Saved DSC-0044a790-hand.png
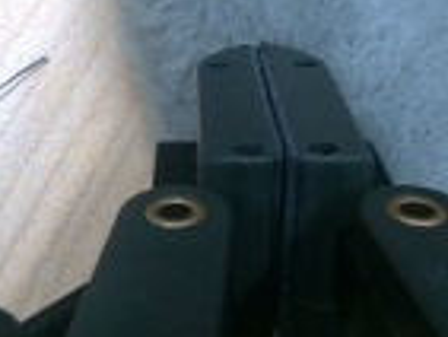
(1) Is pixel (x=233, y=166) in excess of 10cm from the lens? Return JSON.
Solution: {"estimate": false}
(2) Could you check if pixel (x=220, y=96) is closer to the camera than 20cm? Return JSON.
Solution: {"estimate": true}
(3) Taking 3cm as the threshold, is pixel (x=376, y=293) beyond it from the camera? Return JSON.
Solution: {"estimate": true}
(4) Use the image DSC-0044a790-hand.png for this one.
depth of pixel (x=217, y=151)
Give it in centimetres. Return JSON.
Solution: {"estimate_cm": 8.2}
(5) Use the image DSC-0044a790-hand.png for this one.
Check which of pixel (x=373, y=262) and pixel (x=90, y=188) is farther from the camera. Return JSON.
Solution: {"estimate": "pixel (x=90, y=188)"}
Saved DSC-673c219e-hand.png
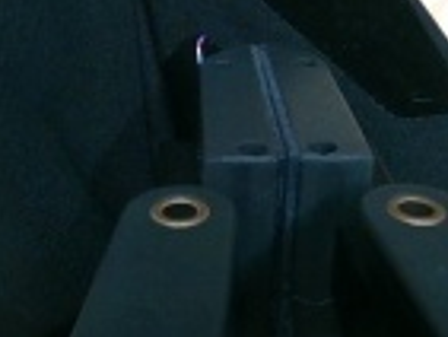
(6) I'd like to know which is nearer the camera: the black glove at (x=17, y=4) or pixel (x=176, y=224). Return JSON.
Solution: {"estimate": "pixel (x=176, y=224)"}
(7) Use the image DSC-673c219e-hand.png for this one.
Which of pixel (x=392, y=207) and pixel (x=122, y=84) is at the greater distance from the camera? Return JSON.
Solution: {"estimate": "pixel (x=122, y=84)"}
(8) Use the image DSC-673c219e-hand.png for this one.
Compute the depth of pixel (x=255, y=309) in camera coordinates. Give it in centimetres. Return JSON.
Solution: {"estimate_cm": 9.0}
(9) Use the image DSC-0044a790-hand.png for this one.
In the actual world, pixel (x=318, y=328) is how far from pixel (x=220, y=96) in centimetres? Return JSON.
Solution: {"estimate_cm": 3.3}
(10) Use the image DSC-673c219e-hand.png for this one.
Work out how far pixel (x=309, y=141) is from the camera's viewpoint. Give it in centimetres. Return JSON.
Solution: {"estimate_cm": 8.6}
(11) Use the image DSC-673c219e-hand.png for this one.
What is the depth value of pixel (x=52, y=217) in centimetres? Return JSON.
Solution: {"estimate_cm": 9.6}
